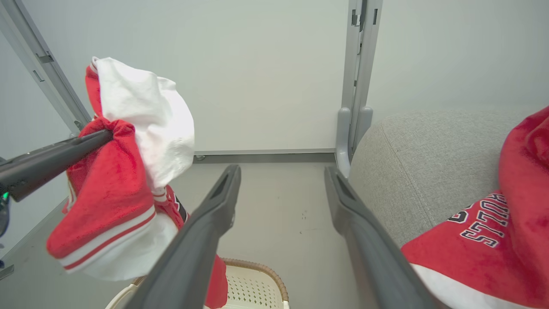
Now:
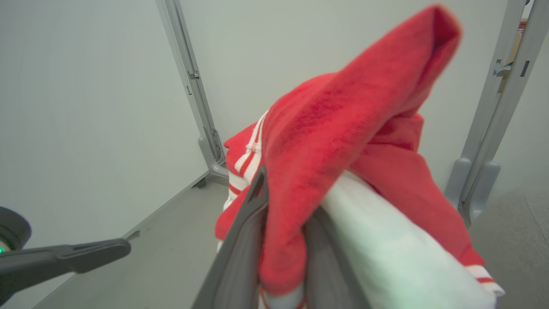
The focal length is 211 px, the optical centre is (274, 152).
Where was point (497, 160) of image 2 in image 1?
[369, 105]
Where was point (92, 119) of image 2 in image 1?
out of view
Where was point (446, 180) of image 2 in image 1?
[334, 130]
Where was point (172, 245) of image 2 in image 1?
[61, 270]
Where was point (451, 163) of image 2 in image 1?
[335, 114]
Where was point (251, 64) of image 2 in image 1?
[116, 34]
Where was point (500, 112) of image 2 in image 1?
[363, 60]
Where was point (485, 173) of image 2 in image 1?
[362, 118]
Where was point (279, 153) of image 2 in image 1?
moved
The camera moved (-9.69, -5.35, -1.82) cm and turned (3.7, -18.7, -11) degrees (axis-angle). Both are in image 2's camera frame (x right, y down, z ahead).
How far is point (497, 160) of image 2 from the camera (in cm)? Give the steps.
Same point in image 1: (369, 105)
Lens distortion: too large to triangulate
Depth by eye: about 54.9 cm
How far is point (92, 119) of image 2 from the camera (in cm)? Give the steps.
Same point in image 1: out of view, so can't triangulate
Depth by eye: about 58.4 cm
